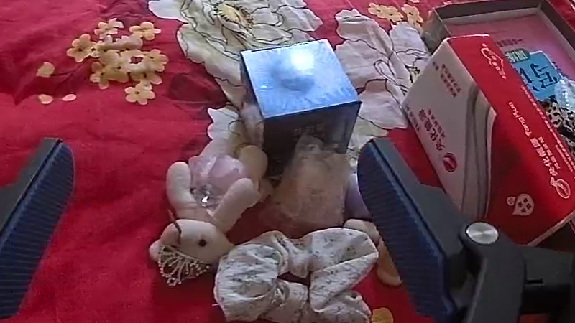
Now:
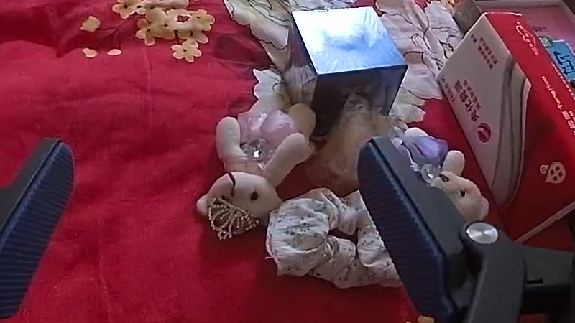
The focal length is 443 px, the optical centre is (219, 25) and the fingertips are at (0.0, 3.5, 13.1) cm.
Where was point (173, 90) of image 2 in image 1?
[125, 135]
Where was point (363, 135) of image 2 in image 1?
[316, 175]
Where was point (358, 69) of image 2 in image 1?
[307, 109]
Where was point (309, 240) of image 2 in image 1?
[256, 287]
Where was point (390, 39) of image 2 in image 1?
[345, 73]
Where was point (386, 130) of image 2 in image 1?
[342, 169]
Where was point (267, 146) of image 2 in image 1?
[215, 191]
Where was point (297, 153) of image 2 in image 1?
[245, 199]
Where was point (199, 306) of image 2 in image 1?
out of view
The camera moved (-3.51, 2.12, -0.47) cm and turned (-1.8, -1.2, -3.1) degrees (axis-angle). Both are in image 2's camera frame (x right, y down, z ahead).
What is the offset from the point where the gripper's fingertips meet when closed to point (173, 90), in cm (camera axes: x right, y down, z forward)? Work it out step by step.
Same point in image 1: (125, 135)
Lens distortion: too large to triangulate
Estimated depth ≈ 34.3 cm
Right of the camera = (x − centre x) × depth ÷ focal length = (173 − 219) × 34.3 ÷ 443 = -3.6 cm
Down from the camera = (y − centre y) × depth ÷ focal length = (90 − 25) × 34.3 ÷ 443 = 5.0 cm
From the fingertips = (right, down, depth) − fingertips = (-3.6, 5.0, 34.3) − (0.0, 3.5, 13.1) = (-3.6, 1.5, 21.2) cm
Between the fingers? no
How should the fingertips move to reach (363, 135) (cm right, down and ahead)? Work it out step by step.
Same point in image 1: (316, 175)
Lens distortion: too large to triangulate
Estimated depth ≈ 29.3 cm
Right of the camera ≈ 10.1 cm
Down from the camera ≈ 7.7 cm
From the fingertips = (right, down, depth) − fingertips = (10.1, 7.7, 29.3) − (0.0, 3.5, 13.1) = (10.1, 4.2, 16.2) cm
Between the fingers? no
